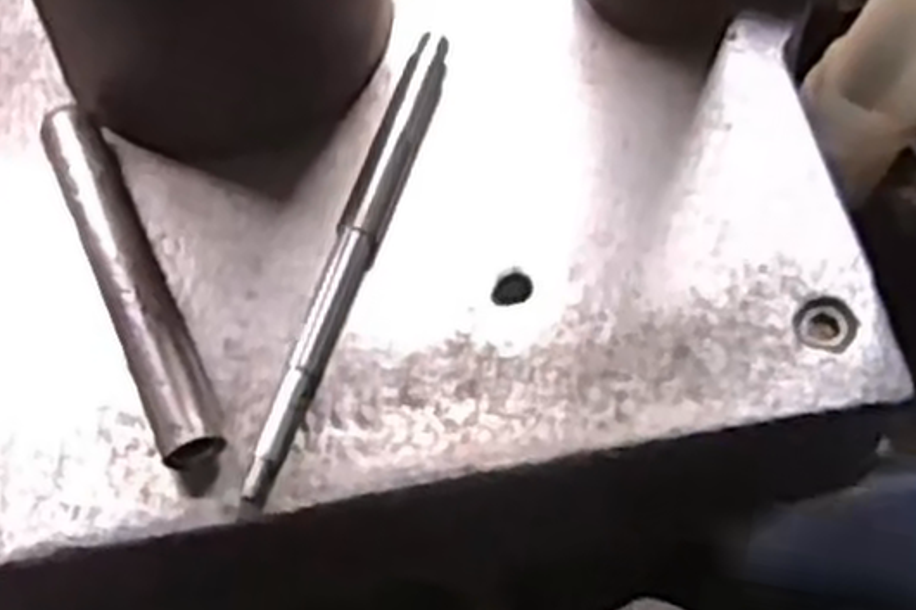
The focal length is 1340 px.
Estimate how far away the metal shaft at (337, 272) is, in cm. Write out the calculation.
Edges: (442, 35), (244, 509)
Actual span ~ 17.8 cm
Span in the image = sqrt((442 - 244)**2 + (509 - 35)**2) = 514 px
Distance = focal length * actual span / span in the image = 1340 * 17.8 / 514 = 46.4 cm
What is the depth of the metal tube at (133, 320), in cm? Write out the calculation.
Edges: (64, 104), (209, 484)
Actual span ~ 14.1 cm
Span in the image = sqrt((209 - 64)**2 + (484 - 104)**2) = 407 px
Distance = focal length * actual span / span in the image = 1340 * 14.1 / 407 = 46.4 cm
